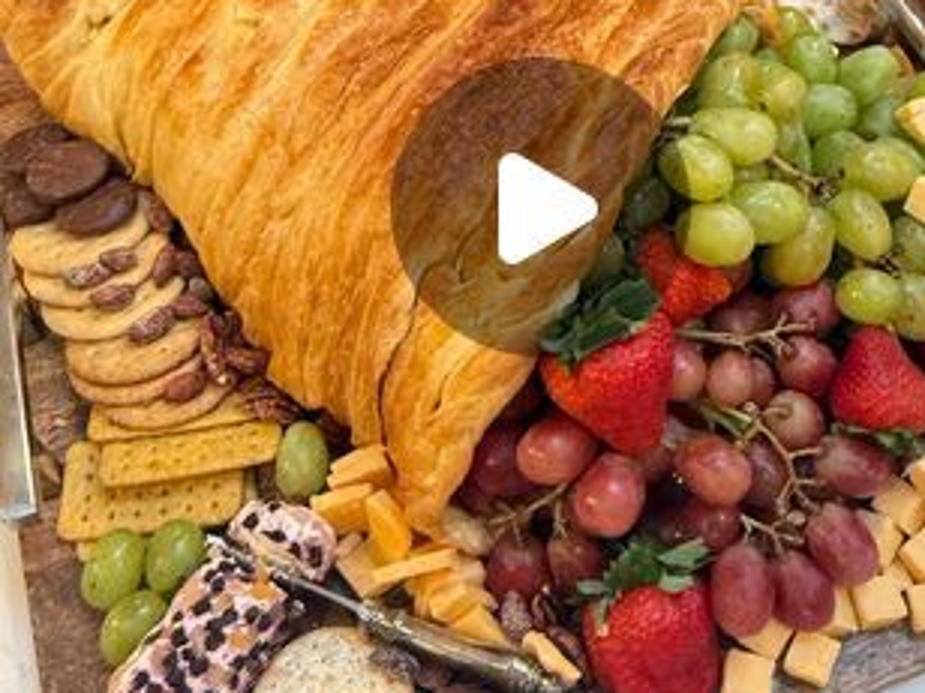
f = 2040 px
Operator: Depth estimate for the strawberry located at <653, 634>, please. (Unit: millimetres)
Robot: 619 millimetres
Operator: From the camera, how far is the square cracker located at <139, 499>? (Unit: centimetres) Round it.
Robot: 67 centimetres
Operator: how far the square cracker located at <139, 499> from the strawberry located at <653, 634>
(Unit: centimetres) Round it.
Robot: 18 centimetres
